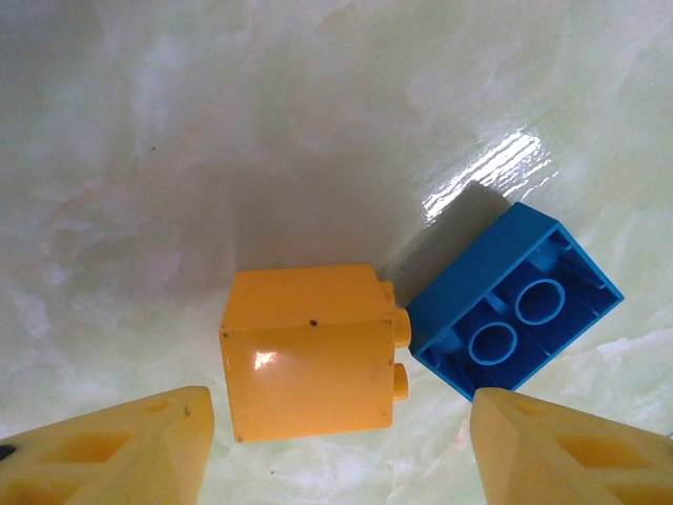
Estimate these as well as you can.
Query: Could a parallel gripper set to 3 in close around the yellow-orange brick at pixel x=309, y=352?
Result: yes
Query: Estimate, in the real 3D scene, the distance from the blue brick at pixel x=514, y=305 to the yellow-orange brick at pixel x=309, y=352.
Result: It's about 5.3 cm.
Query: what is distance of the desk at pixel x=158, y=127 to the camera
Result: The depth is 10.1 cm.
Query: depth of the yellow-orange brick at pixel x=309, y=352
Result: It's 9.2 cm away.
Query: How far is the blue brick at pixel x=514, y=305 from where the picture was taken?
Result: Somewhere near 10.5 cm.
